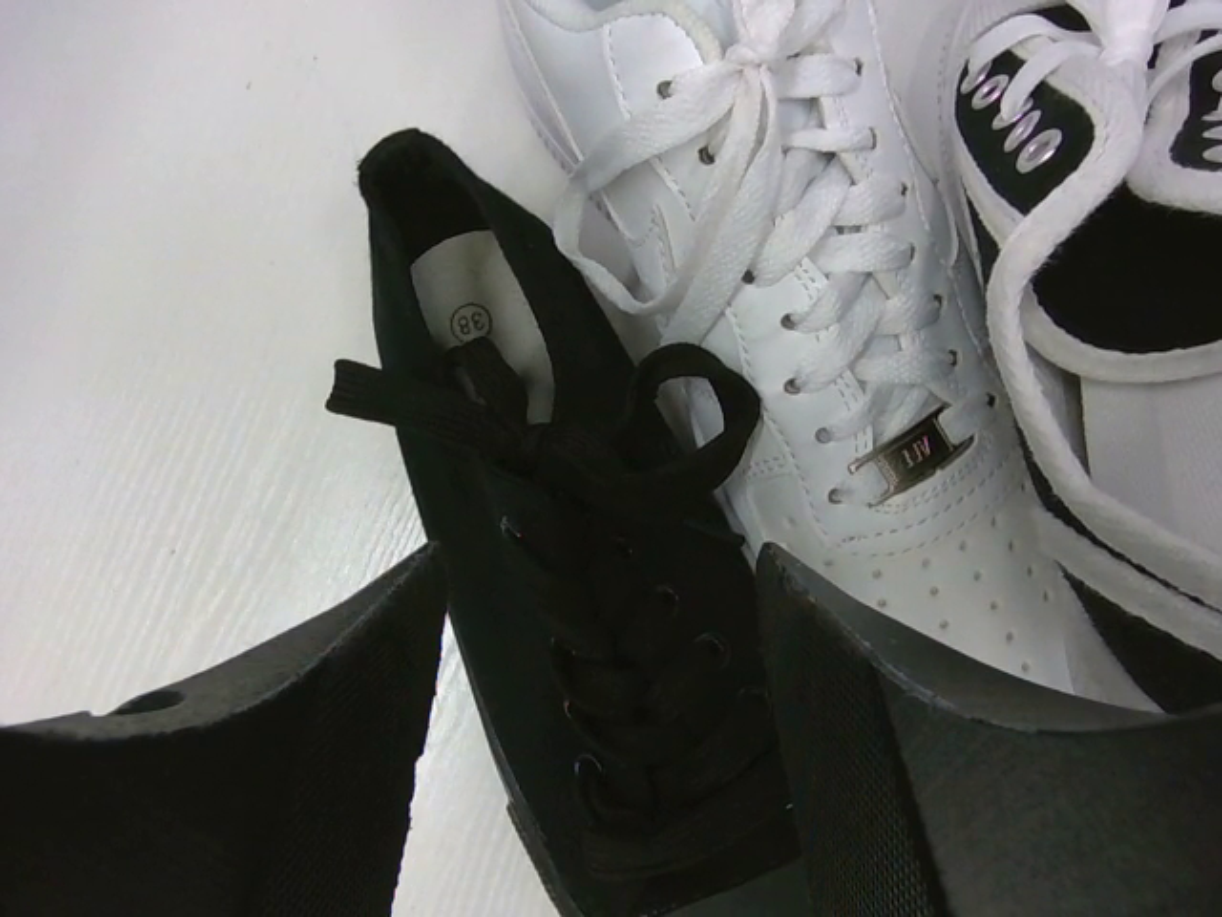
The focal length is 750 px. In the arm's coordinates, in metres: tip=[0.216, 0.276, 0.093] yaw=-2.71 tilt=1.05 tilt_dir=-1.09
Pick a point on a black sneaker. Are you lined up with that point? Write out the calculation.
Black sneaker: at (604, 600)
Where the gripper would land, going straight down: (608, 568)
Error right in the picture ≈ -0.001 m
Error up in the picture ≈ -0.007 m
Picture right, in the arm's axes = (cos(yaw), sin(yaw)) = (cos(-2.71), sin(-2.71)) = (-0.908, -0.418)
Picture up, in the arm's axes = (-sin(yaw), cos(yaw)) = (0.418, -0.908)
Move = error right · picture right + error up · picture up = -0.001 · (-0.908, -0.418) + (-0.007) · (0.418, -0.908) = (-0.002, 0.007) m
New position = tip + move = (0.216, 0.276) + (-0.002, 0.007) = (0.214, 0.283) m
Length of the move = √((-0.002)² + 0.007²) = 0.007 m
Lined up (within 0.02 m)? 0.007 < 0.02, so yes
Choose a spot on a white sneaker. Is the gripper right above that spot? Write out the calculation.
White sneaker: at (732, 132)
Where the gripper would land, going straight down: (608, 568)
Error right in the picture ≈ 0.027 m
Error up in the picture ≈ 0.078 m
Picture right, in the arm's axes = (cos(yaw), sin(yaw)) = (cos(-2.71), sin(-2.71)) = (-0.908, -0.418)
Picture up, in the arm's axes = (-sin(yaw), cos(yaw)) = (0.418, -0.908)
Move = error right · picture right + error up · picture up = 0.027 · (-0.908, -0.418) + 0.078 · (0.418, -0.908) = (0.008, -0.082) m
New position = tip + move = (0.216, 0.276) + (0.008, -0.082) = (0.224, 0.194) m
Length of the move = √(0.008² + (-0.082)²) = 0.082 m
Lined up (within 0.02 m)? 0.082 ≥ 0.02, so no
